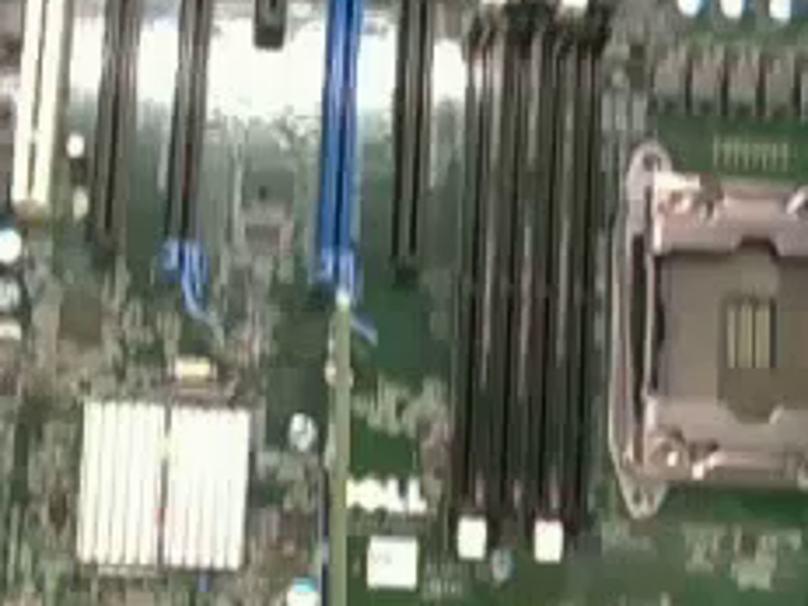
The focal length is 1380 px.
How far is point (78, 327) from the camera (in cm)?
38.0
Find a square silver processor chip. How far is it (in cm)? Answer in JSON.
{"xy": [750, 376], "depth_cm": 38.8}
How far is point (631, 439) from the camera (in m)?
0.378
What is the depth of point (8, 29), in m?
0.388
